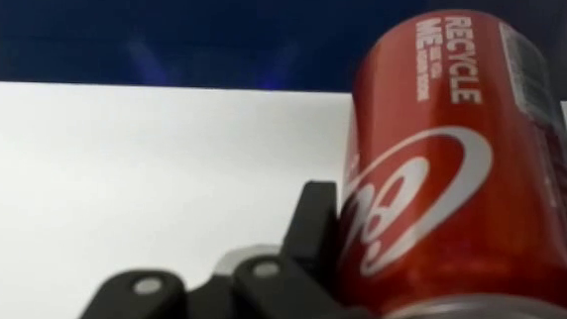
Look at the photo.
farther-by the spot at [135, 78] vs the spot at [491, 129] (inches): 3.4
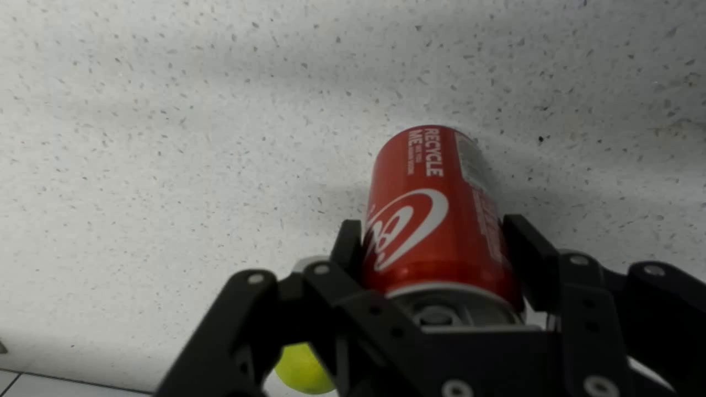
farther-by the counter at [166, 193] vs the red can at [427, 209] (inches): 4.4
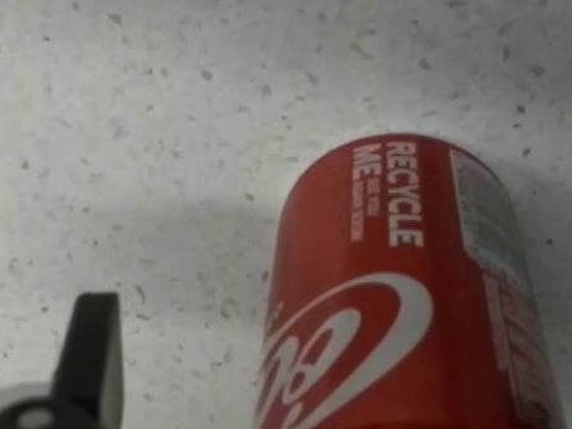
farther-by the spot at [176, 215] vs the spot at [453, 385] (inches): 3.5
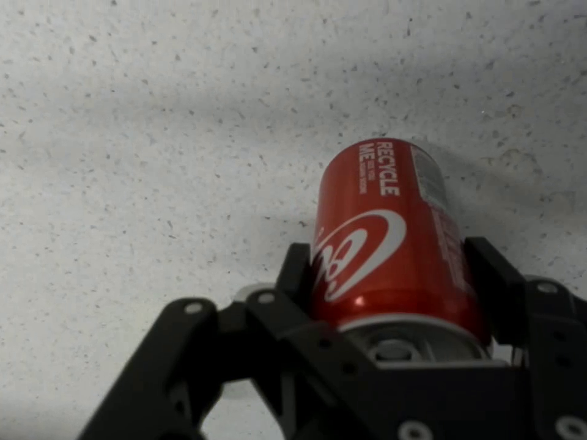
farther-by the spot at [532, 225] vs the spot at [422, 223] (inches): 3.0
